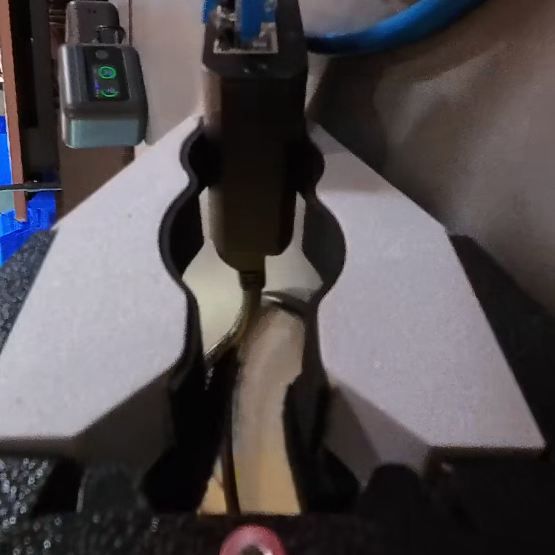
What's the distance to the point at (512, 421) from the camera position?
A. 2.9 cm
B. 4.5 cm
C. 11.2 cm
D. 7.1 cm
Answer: D
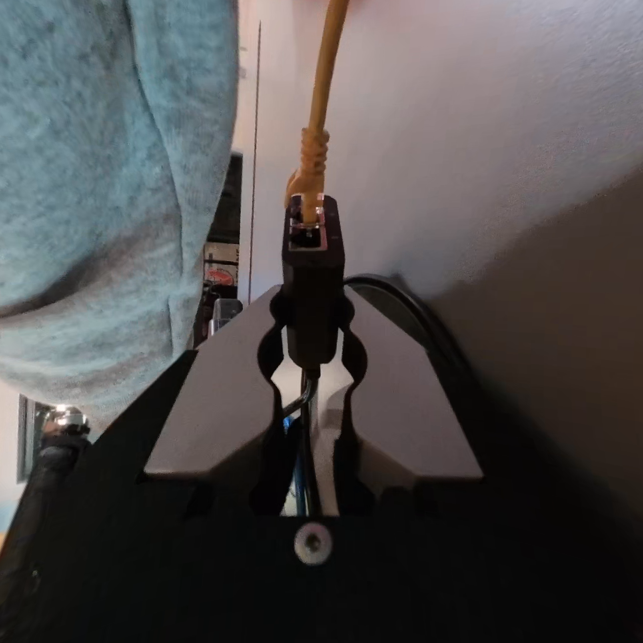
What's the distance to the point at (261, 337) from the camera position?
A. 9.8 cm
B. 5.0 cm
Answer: A
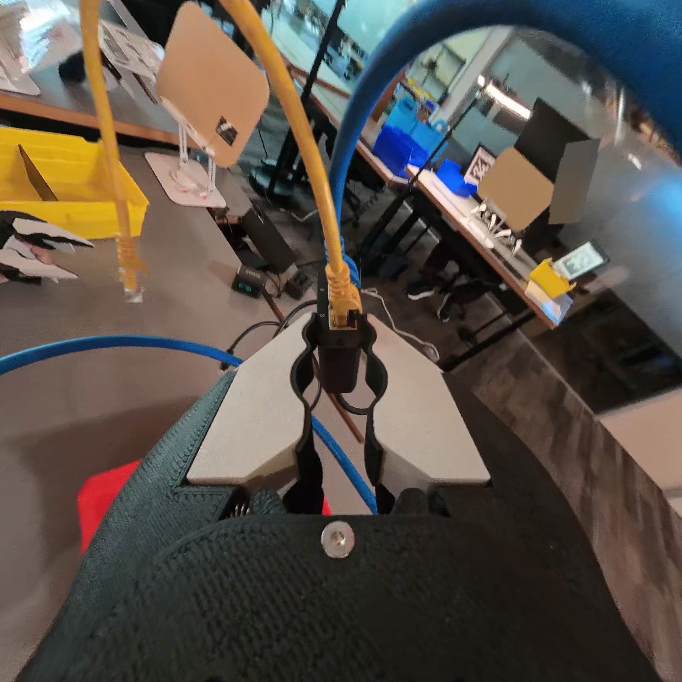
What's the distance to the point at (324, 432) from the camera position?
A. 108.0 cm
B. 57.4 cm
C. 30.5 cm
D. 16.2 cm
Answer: C
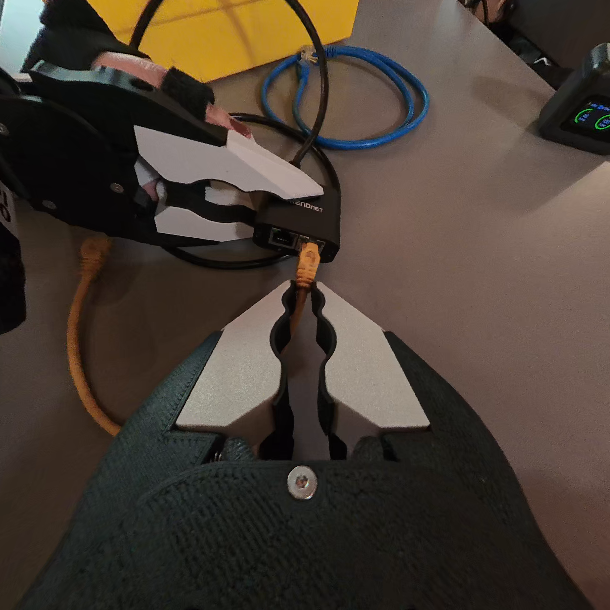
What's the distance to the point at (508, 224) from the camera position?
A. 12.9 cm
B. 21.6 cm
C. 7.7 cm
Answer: B
